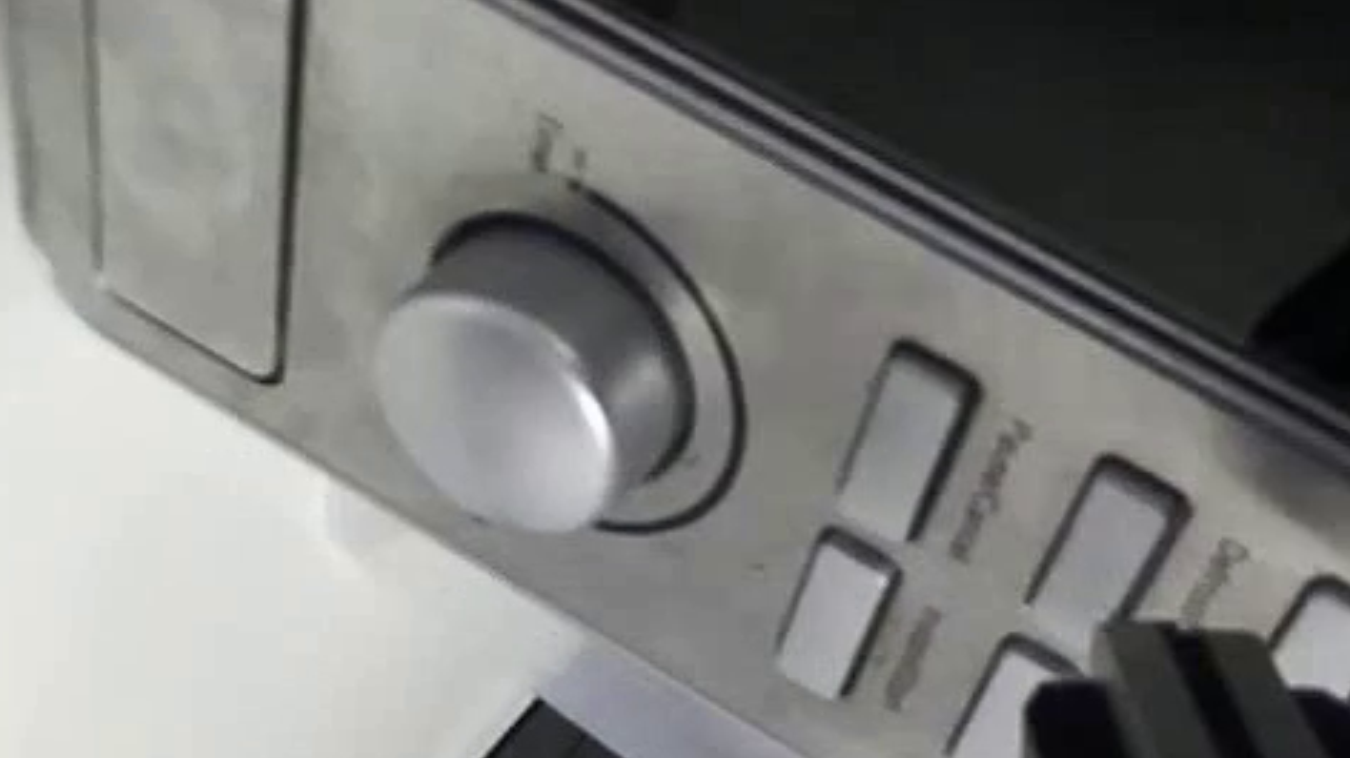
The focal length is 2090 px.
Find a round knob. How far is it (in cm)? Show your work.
Location: (533, 379)
Endpoints: (419, 280), (644, 482)
Size in the image = sqrt((644 - 419)^2 + (482 - 280)^2) = 302 px
True size ≈ 2.9 cm
Depth = focal length * true size / size in the image = 2090 * 2.9 / 302 = 20.1 cm
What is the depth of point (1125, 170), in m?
0.169
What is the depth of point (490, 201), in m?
0.206
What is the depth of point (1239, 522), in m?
0.185
